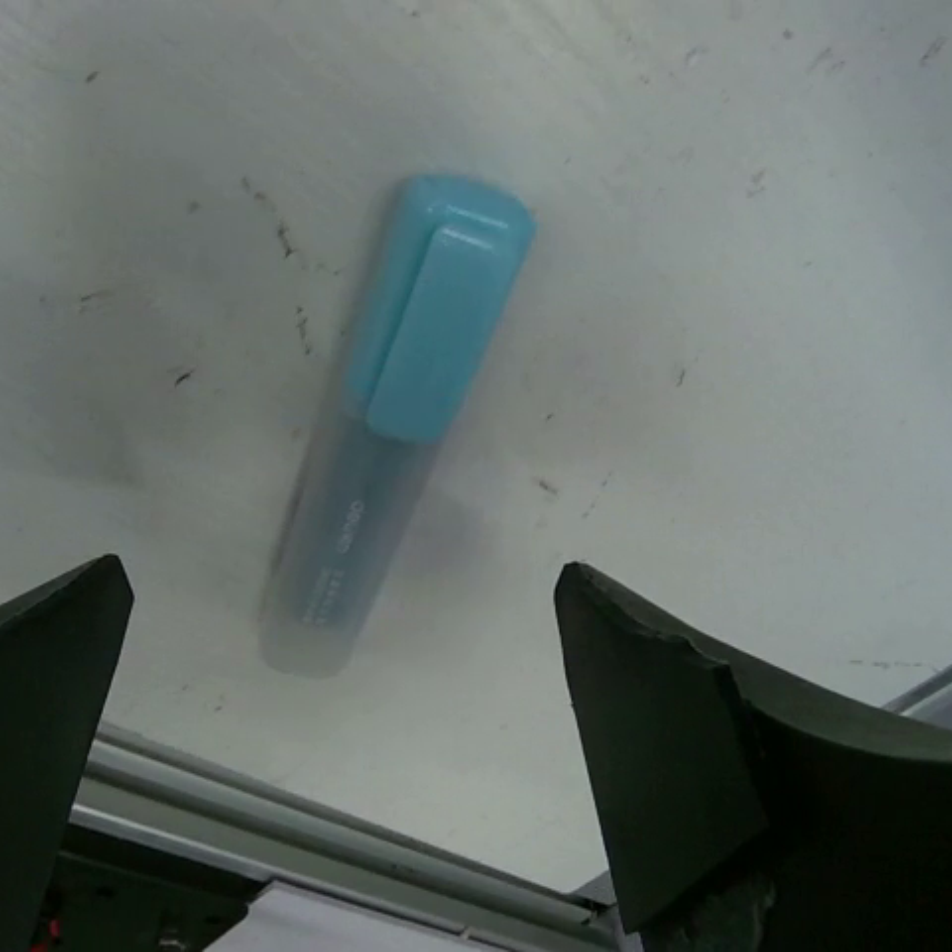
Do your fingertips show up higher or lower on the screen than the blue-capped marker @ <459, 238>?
lower
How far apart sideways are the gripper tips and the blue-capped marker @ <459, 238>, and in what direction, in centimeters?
2.0 cm to the right
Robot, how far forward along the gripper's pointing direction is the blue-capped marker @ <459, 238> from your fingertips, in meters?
approx. 0.026 m
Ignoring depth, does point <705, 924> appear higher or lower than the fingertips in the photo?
lower
